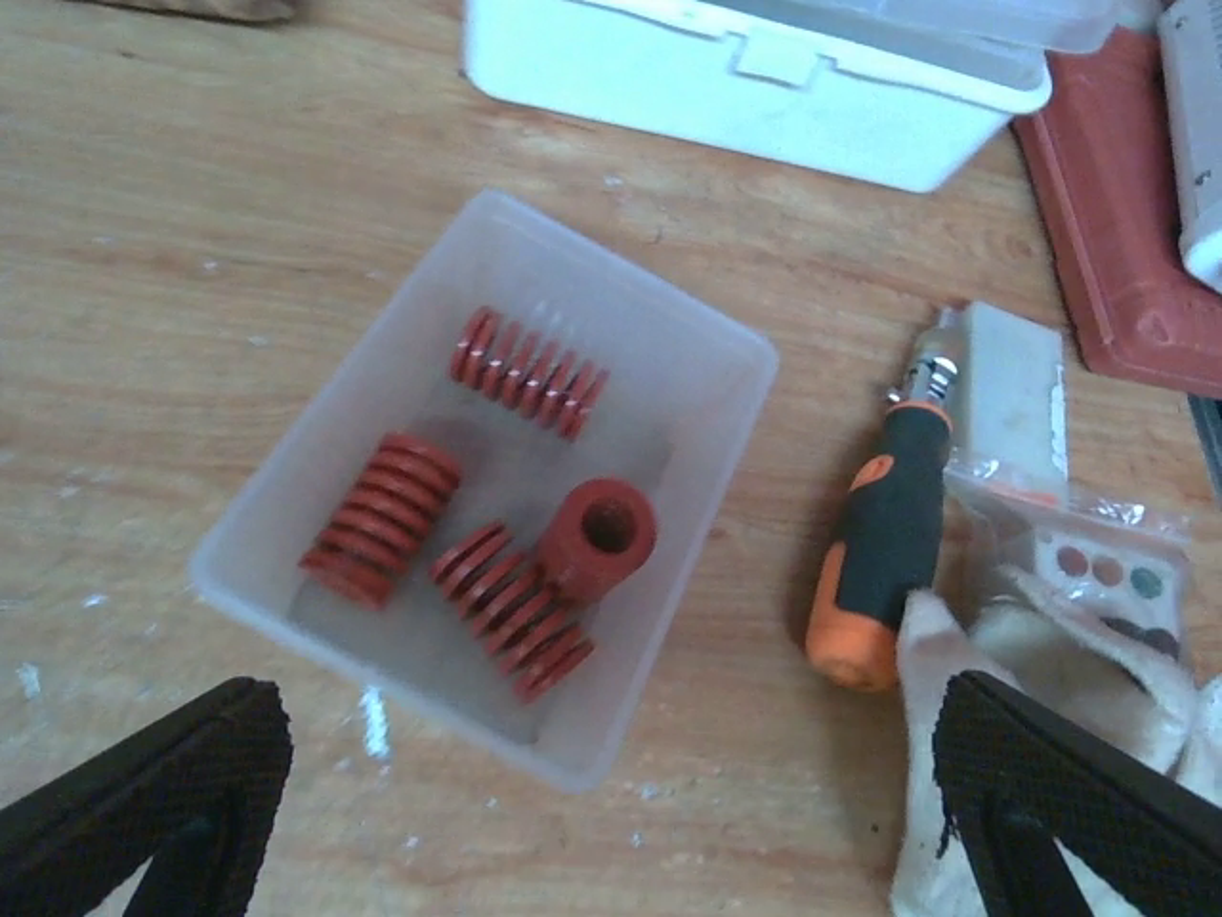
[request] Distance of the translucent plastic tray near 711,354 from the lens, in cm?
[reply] 24 cm
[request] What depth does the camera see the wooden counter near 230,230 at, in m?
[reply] 0.28 m
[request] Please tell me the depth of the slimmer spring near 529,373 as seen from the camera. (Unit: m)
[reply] 0.26 m
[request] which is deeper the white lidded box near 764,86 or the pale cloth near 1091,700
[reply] The white lidded box
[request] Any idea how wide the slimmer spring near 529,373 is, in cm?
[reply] 3 cm
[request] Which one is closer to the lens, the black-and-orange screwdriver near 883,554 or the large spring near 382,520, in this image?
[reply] The large spring
